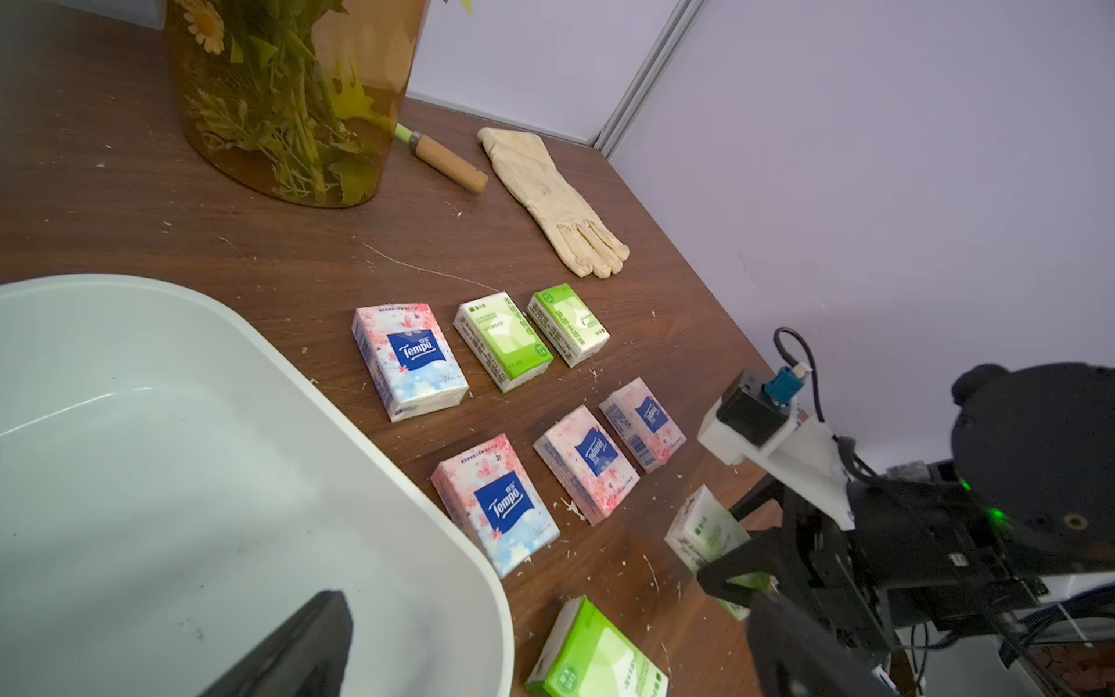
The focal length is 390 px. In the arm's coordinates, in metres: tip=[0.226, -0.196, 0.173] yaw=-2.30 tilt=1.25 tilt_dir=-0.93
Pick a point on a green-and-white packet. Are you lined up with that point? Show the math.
Green-and-white packet: pixel (705, 531)
Spot straight below the gripper: (402, 679)
Offset right in the image ≈ 0.180 m
Offset up in the image ≈ 0.085 m
Image right, in the arm's axes = (cos(yaw), sin(yaw)) = (cos(-2.30), sin(-2.30)) = (-0.666, -0.746)
Image up, in the arm's axes = (-sin(yaw), cos(yaw)) = (0.746, -0.666)
Move = offset right × image right + offset up × image up = 0.180 × (-0.666, -0.746) + 0.085 × (0.746, -0.666) = (-0.056, -0.191) m
Target = tip + move = (0.226, -0.196) + (-0.056, -0.191) = (0.170, -0.387) m
Distance to move = √((-0.056)² + (-0.191)²) = 0.199 m
Lined up (within 0.02 m)? 0.199 ≥ 0.02, so no
